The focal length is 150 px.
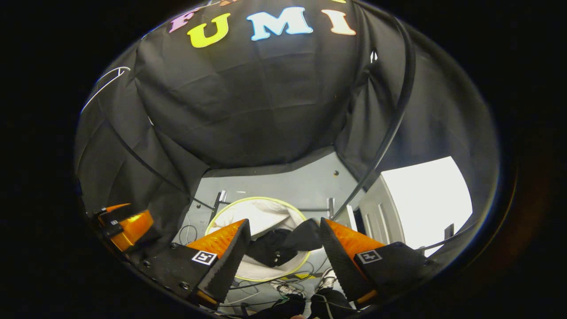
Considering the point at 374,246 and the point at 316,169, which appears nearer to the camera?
the point at 374,246

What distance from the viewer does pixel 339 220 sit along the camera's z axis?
2.245ft

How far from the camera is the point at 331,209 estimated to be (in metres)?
0.908

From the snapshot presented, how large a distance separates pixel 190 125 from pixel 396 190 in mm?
1147

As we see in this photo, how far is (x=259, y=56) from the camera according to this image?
56.4cm

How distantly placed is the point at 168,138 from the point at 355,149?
147.8cm

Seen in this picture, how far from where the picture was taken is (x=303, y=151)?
3.976ft

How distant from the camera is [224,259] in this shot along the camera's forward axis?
0.066 meters

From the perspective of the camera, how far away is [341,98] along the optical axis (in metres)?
0.836

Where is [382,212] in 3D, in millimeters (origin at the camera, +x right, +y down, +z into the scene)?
(312, 179, 349)

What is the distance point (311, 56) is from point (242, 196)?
1.174m

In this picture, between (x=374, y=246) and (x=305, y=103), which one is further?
(x=305, y=103)

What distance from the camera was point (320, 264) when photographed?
22.03 inches

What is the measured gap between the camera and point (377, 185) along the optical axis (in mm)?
394

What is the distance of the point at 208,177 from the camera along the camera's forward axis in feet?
3.740

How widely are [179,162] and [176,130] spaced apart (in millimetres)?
290

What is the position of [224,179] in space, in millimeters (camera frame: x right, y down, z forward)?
(-518, 158, 1133)

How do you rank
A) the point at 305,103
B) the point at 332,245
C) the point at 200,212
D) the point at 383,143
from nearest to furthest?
the point at 332,245 → the point at 383,143 → the point at 305,103 → the point at 200,212

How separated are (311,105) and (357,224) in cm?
82.6

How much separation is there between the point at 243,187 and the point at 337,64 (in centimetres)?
119.3

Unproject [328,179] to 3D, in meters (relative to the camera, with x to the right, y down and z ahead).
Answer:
(0.369, 0.153, 1.138)

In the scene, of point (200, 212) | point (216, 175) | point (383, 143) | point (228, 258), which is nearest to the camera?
point (228, 258)

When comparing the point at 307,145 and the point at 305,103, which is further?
the point at 307,145
